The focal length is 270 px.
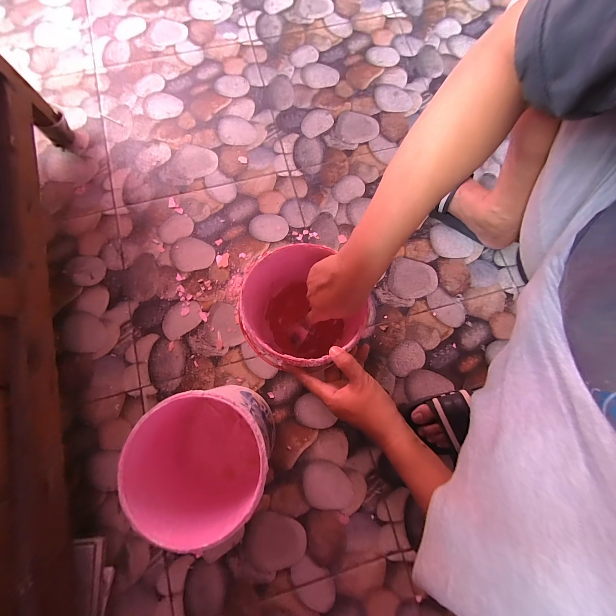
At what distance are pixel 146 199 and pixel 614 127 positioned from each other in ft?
2.50

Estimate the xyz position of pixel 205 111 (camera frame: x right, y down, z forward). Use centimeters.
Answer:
(-25.3, -48.8, 67.9)

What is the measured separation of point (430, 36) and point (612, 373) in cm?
95.9

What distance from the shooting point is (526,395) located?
9.87 inches

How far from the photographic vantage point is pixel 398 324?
57.3 cm

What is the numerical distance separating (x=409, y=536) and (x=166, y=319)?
62.4 cm

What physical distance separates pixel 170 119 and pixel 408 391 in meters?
0.84

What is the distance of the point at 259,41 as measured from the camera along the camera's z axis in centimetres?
73.4

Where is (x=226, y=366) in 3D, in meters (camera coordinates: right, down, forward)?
(-0.163, 0.117, 0.545)

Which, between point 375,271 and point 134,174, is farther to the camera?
point 134,174

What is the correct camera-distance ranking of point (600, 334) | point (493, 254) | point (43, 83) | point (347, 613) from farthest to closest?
point (43, 83), point (493, 254), point (347, 613), point (600, 334)

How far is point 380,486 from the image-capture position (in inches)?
20.04

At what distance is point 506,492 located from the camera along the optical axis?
0.19 meters

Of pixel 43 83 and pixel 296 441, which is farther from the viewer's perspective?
pixel 43 83

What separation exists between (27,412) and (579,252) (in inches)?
27.76

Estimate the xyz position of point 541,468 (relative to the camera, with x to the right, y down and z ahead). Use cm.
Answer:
(16.0, 10.9, 18.7)

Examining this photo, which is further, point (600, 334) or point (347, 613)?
point (347, 613)

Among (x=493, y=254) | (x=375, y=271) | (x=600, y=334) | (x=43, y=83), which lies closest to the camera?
(x=600, y=334)

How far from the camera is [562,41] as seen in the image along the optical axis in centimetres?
19.8

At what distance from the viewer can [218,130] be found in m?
0.67

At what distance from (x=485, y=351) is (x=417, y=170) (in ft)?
1.50

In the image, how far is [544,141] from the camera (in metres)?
0.34

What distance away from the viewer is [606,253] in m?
0.23
